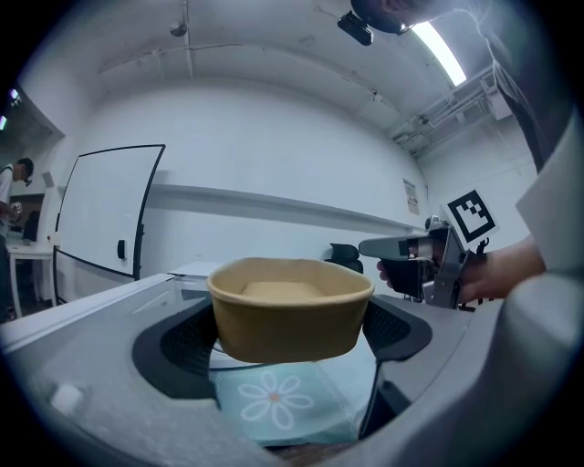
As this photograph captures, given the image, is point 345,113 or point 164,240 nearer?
point 164,240

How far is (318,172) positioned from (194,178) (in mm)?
1031

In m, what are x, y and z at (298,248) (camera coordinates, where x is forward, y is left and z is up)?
(1.189, -0.069, -0.150)

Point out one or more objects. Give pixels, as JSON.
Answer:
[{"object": "pale blue flowered cloth", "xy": [278, 402]}]

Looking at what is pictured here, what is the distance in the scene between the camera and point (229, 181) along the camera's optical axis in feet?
3.113

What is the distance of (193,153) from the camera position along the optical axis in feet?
2.891

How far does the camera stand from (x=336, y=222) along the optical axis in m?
1.342

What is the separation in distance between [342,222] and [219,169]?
1224 millimetres

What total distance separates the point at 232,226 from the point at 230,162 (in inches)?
20.03

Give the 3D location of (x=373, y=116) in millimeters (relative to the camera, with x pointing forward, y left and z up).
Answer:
(1574, -1287, 1794)

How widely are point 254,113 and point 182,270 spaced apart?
150.9cm

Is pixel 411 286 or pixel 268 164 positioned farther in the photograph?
pixel 268 164

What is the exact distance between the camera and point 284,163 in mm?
1111

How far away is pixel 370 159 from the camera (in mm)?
1502

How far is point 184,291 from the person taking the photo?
23.8 centimetres

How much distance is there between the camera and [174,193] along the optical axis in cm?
91.8

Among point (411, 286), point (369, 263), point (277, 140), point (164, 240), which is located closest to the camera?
point (411, 286)

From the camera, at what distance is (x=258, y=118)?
1100 mm
